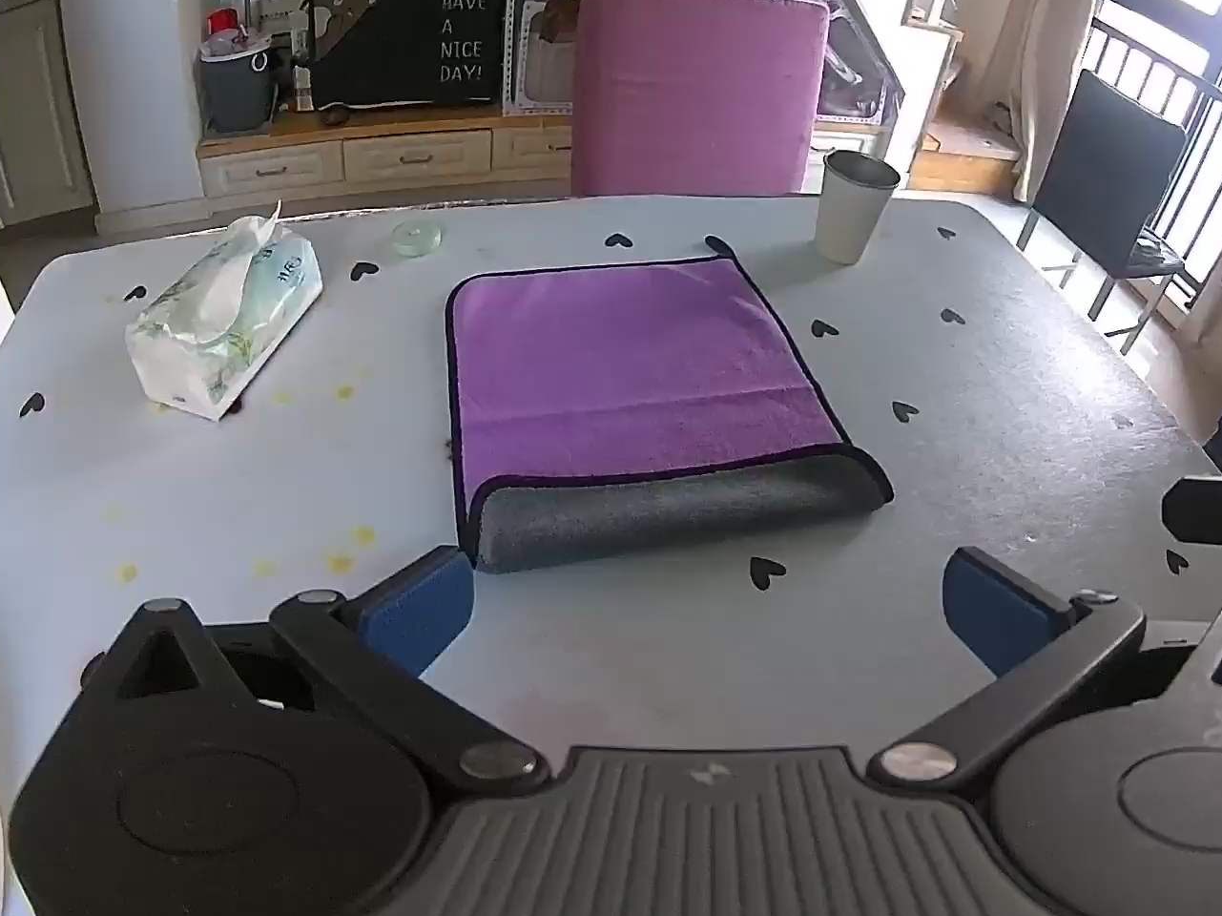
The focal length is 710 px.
- distant one of the purple towel at [601, 390], the paper cup at [860, 183]: The paper cup.
- grip width for the paper cup at [860, 183]: 3 inches.
